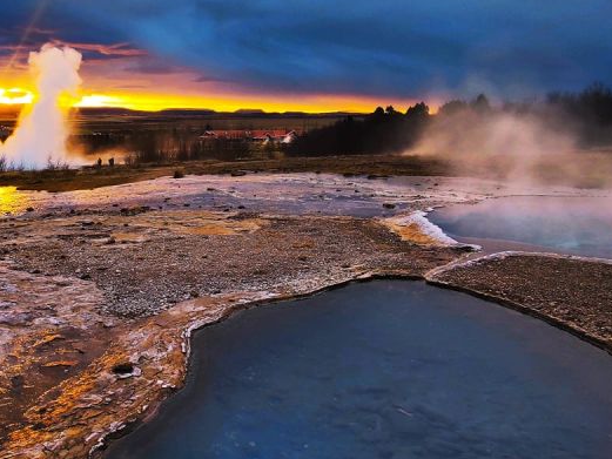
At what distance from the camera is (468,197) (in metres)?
20.6

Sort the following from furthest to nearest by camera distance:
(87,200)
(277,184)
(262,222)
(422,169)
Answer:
(422,169) > (277,184) > (87,200) > (262,222)

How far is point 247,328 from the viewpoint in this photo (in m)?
7.56

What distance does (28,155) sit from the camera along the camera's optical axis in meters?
45.2

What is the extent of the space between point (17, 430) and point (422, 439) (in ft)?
11.7

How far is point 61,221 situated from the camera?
16.2 m

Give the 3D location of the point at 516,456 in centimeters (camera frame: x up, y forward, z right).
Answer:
(-192, 464, 179)

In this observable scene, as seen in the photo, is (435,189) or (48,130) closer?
(435,189)

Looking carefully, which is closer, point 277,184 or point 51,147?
point 277,184

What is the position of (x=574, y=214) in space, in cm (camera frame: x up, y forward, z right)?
(47, 1654, 829)

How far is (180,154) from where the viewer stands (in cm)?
5383

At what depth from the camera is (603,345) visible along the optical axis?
6.55 metres

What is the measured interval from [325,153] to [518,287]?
56535 millimetres

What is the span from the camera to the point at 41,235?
13.8 meters

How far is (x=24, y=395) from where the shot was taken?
581 cm

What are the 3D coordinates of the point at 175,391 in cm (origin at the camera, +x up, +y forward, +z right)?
(-165, 587, -131)

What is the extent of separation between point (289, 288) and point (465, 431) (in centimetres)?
444

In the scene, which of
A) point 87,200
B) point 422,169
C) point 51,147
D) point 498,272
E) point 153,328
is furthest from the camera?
point 51,147

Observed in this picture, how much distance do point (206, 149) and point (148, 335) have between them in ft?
171

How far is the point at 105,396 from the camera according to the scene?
5708 mm

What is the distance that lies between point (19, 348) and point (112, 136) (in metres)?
72.7

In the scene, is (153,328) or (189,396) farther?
(153,328)

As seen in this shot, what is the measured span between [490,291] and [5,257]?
9007 millimetres
